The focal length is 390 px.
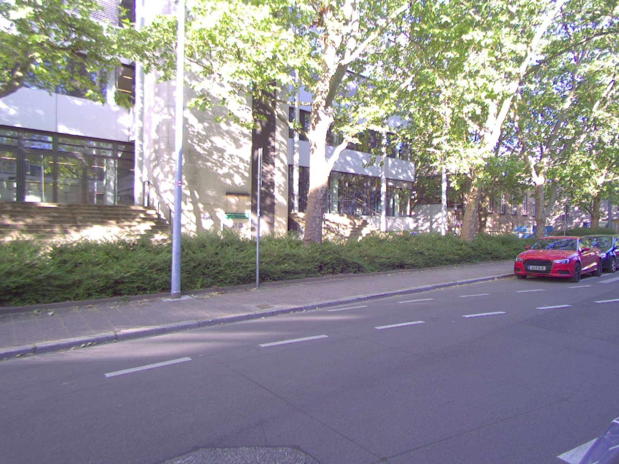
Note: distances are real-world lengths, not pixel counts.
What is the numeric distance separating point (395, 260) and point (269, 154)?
30.1 feet

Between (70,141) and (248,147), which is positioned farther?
(70,141)

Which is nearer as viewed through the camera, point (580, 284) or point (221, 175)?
point (580, 284)

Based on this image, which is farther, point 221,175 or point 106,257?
point 221,175

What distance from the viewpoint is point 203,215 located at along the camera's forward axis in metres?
17.0

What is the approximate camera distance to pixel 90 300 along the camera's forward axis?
282 inches

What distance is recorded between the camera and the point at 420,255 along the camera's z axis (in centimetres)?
1417

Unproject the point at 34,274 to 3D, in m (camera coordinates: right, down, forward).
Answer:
(-4.81, 0.72, 6.88)

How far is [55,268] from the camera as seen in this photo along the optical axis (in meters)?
7.52

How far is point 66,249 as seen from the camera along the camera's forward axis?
8.09 meters

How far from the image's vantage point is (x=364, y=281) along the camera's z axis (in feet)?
35.2

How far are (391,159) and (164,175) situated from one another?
2096cm

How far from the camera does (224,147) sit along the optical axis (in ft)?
57.8

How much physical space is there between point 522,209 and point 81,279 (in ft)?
194

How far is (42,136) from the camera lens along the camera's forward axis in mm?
21356

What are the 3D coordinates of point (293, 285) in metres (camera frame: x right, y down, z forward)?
(-0.39, 1.28, 9.71)

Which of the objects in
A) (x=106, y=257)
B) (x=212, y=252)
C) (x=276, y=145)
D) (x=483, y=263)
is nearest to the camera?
(x=106, y=257)

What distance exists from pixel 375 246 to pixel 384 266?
3.61ft

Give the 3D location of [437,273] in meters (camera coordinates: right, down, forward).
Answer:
(4.20, 1.30, 12.83)

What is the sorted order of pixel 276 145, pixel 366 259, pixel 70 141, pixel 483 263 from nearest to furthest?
1. pixel 366 259
2. pixel 483 263
3. pixel 276 145
4. pixel 70 141

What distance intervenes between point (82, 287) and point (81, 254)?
976mm

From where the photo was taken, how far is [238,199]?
59.4 ft

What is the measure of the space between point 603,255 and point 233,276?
47.8 ft
